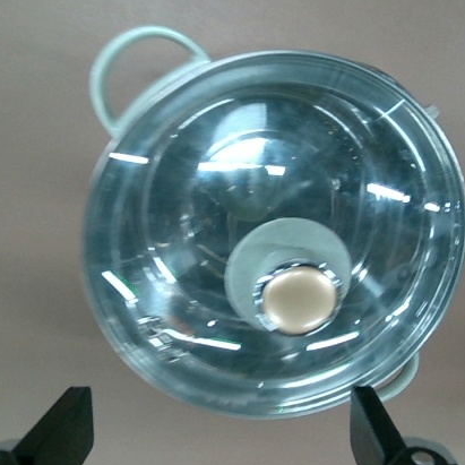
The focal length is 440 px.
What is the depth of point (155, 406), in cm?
44.7
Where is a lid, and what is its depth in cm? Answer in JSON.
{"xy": [338, 259], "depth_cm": 24.6}
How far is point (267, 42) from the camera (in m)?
0.359
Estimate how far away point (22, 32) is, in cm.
33.7
